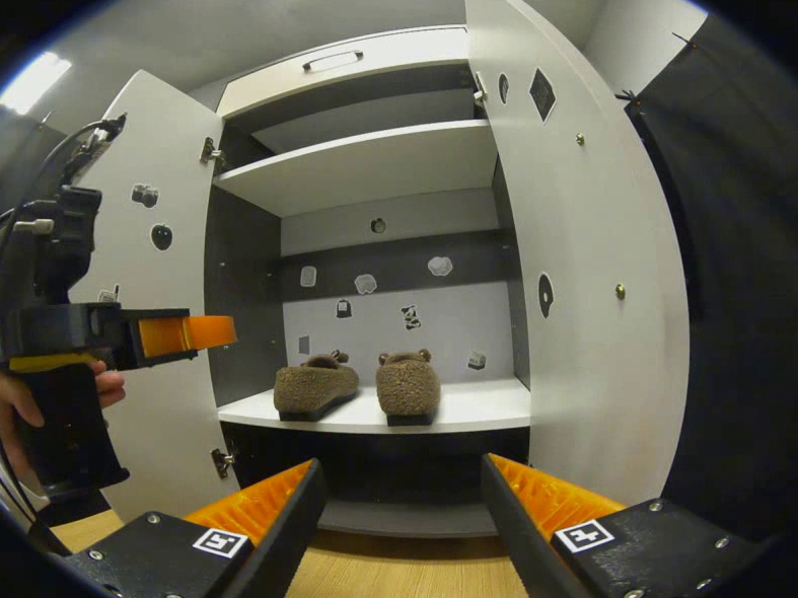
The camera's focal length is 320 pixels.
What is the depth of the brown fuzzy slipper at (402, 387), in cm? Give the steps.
Real span ≈ 7.7 cm
Edges: (377, 390), (440, 385)
Span in pixels = √((440 - 377)² + (390 - 385)²) = 63 px
Depth = focal length × real span / span in pixels = 320 × 7.7 / 63 = 39.1 cm
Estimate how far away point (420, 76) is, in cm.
42.2
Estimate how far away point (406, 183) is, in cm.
62.2
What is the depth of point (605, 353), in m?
0.166
